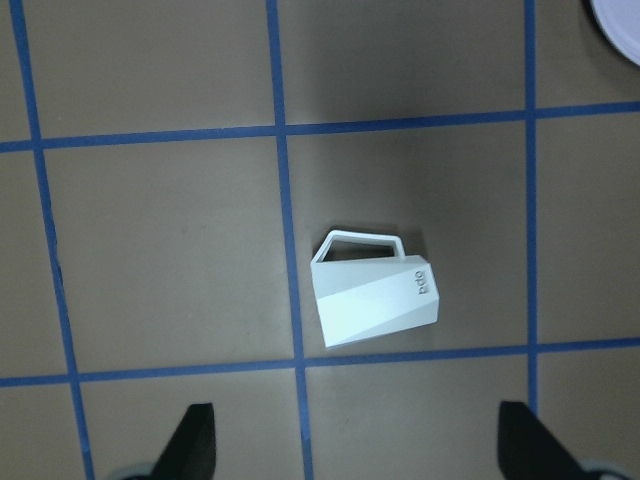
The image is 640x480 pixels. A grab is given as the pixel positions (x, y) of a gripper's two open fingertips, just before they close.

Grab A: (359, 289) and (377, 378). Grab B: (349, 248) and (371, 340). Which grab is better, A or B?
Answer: B

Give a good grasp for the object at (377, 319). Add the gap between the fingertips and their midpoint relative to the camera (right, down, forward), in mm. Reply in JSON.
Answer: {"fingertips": [[346, 251], [389, 335]], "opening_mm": 90, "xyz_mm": [40, 50, 424]}

